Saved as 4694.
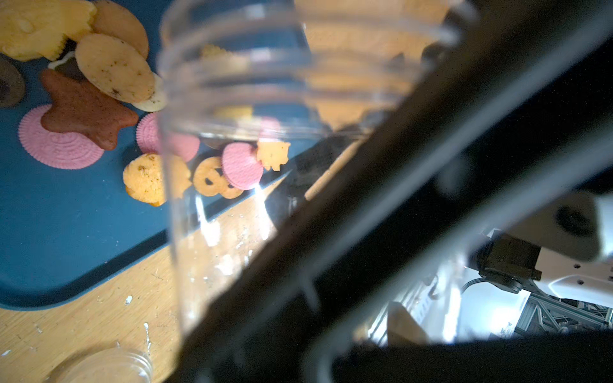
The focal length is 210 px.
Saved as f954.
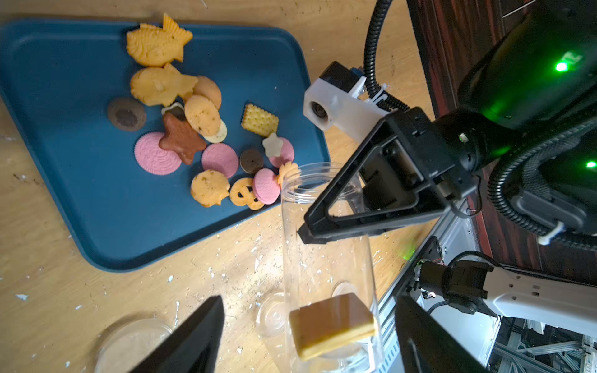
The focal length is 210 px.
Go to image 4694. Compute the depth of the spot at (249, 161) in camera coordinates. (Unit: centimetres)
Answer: 21.3
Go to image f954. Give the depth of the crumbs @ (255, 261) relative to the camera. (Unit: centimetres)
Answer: 29.4
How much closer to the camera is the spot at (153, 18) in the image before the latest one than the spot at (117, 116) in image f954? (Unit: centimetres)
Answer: 3.3
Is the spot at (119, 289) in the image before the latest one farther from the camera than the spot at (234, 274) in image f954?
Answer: No
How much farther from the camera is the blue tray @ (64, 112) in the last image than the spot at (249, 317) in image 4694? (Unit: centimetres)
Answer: 13.9
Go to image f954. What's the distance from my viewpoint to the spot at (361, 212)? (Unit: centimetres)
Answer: 13.4
